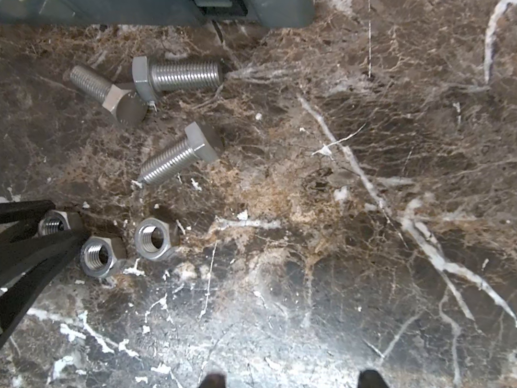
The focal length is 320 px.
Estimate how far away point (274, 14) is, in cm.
18.1
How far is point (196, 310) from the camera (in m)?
0.206
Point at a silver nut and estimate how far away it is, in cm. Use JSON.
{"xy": [102, 257], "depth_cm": 21.7}
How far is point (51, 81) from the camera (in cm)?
22.6
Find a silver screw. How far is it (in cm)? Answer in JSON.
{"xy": [201, 145], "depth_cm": 18.2}
